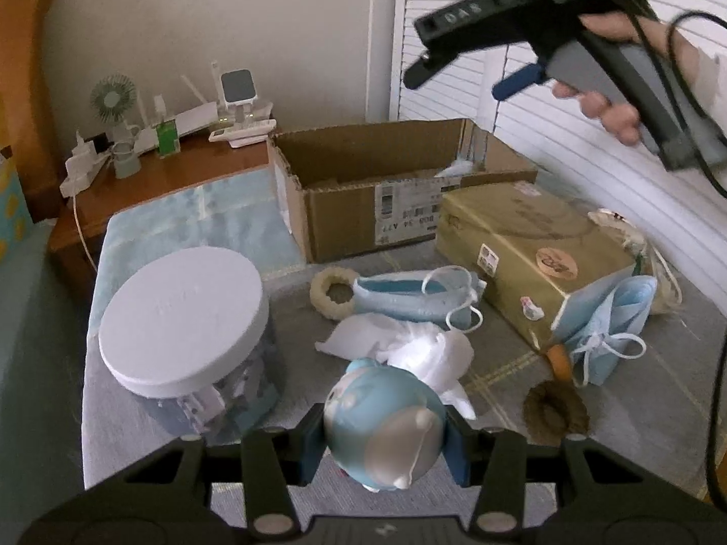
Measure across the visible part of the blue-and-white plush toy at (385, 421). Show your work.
Real span ≈ 4.0 cm
Edges: (347, 472), (418, 379)
Apparent span = √((418 - 347)² + (472 - 379)²) = 117 px
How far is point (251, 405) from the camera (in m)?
0.196
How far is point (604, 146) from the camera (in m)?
0.389
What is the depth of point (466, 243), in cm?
27.5
